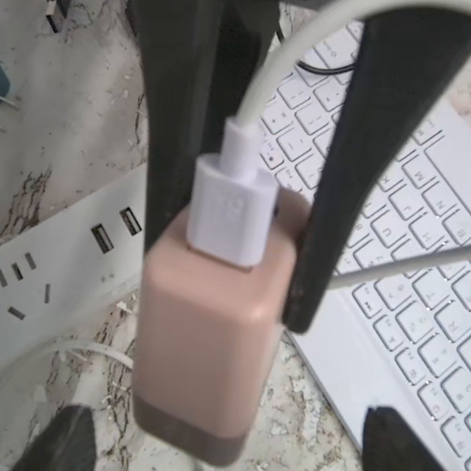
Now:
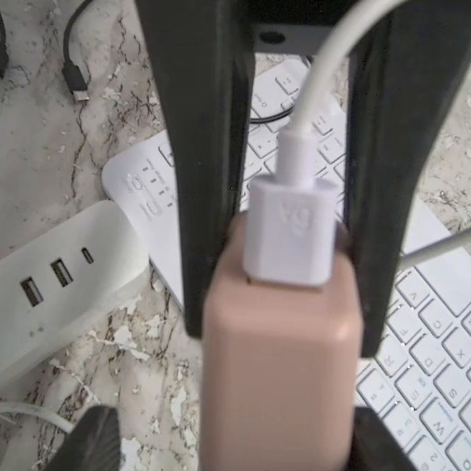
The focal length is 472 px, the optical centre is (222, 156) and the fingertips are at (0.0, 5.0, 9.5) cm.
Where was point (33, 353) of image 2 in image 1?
[103, 297]
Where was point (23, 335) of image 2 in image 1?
[95, 280]
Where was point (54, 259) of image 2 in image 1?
[124, 208]
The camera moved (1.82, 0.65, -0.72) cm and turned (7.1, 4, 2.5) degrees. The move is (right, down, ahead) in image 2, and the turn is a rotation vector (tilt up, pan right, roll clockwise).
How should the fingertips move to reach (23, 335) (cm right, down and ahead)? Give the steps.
Same point in image 1: (95, 280)
Lens distortion: small
Without the rotation = (95, 280) rotated by (-7.1, -4, -2.5) degrees = (60, 355)
Shift in x = 60 - 23 = 37 px
Pixels from centre = 60 - 222 = -162 px
Depth = (focal length * move right - pixels from centre * move ahead) / shift = (472 * 1.82 - (-162) * (-0.72)) / 37 = (859.04 - 116.64) / 37 = 742.4 / 37 = 20.1 cm
Right of the camera: about -8.5 cm
Down from the camera: about 7.1 cm
From the fingertips = (right, down, depth) - fingertips = (-8.5, 7.1, 20.1) - (0.0, 5.0, 9.5) = (-8.5, 2.1, 10.6) cm
Is that point where the fingertips would close? no
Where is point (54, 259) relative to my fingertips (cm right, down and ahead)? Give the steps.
Same point in image 1: (124, 208)
Lens distortion: small
Without the rotation = (124, 208) rotated by (-7.1, -4, -2.5) degrees = (90, 275)
Shift in x = 90 - 54 = 36 px
Pixels from centre = 90 - 222 = -132 px
Depth = (focal length * move right - pixels from centre * move ahead) / shift = (472 * 1.82 - (-132) * (-0.72)) / 36 = (859.04 - 95.04) / 36 = 764 / 36 = 21.2 cm
Right of the camera: about -7.5 cm
Down from the camera: about 4.3 cm
From the fingertips = (right, down, depth) - fingertips = (-7.5, 4.3, 21.2) - (0.0, 5.0, 9.5) = (-7.5, -0.7, 11.7) cm
Is that point where the fingertips would close? no
